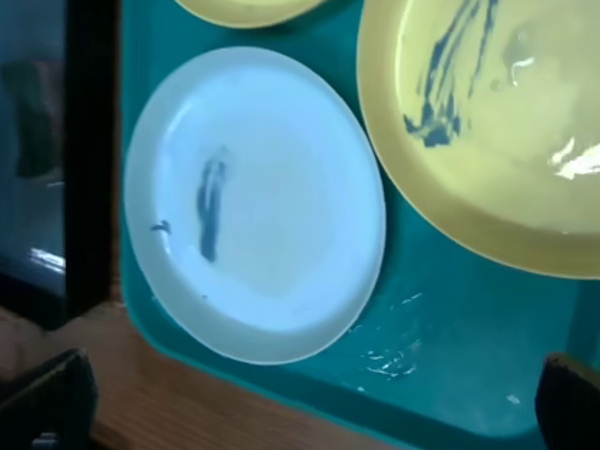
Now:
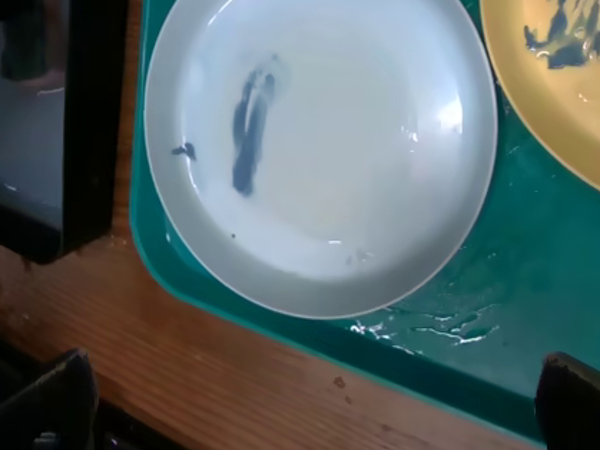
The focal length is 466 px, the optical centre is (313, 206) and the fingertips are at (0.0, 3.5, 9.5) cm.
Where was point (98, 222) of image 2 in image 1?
[97, 290]
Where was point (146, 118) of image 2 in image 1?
[127, 200]
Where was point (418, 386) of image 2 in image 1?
[362, 420]
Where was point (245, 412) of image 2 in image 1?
out of view
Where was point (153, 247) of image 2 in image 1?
[142, 309]
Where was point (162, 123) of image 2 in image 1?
[141, 205]
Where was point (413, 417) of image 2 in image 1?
out of view
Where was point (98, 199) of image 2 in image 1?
[96, 270]
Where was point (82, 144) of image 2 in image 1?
[78, 226]
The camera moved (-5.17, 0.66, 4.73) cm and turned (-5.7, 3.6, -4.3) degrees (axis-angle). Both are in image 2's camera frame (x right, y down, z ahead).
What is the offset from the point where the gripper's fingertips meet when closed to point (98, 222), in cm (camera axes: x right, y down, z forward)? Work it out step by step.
Match in image 1: (97, 290)
Lens distortion: small
With the camera's turn undone = (97, 290) rotated by (5.7, -3.6, 4.3) degrees = (59, 227)
Shift in x = 59 - 98 = -39 px
Pixels from centre = 59 - 313 = -254 px
Depth = (focal length × move right - pixels from centre × move ahead) / shift = (466 × (-5.17) - (-254) × 4.73) / (-39) = (-2409.22 - (-1201.42)) / (-39) = -1207.8 / (-39) = 31.0 cm
Right of the camera = (x - centre x) × depth / focal length = (98 - 313) × 31.0 / 466 = -14.3 cm
Down from the camera = (y - centre y) × depth / focal length = (222 - 206) × 31.0 / 466 = 1.1 cm
Offset = (right, down, depth) - fingertips = (-14.3, 1.1, 31.0) - (0.0, 3.5, 9.5) = (-14.3, -2.4, 21.5) cm
Would closing now pinch that exact spot? no
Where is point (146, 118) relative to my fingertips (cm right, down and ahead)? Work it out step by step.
Match in image 1: (127, 200)
Lens distortion: small
With the camera's turn undone = (127, 200) rotated by (5.7, -3.6, 4.3) degrees = (93, 137)
Shift in x = 93 - 146 = -53 px
Pixels from centre = 93 - 313 = -220 px
Depth = (focal length × move right - pixels from centre × move ahead) / shift = (466 × (-5.17) - (-220) × 4.73) / (-53) = (-2409.22 - (-1040.6)) / (-53) = -1368.62 / (-53) = 25.8 cm
Right of the camera = (x - centre x) × depth / focal length = (146 - 313) × 25.8 / 466 = -9.2 cm
Down from the camera = (y - centre y) × depth / focal length = (118 - 206) × 25.8 / 466 = -4.9 cm
Offset = (right, down, depth) - fingertips = (-9.2, -4.9, 25.8) - (0.0, 3.5, 9.5) = (-9.2, -8.4, 16.3) cm
Would closing now pinch that exact spot? no
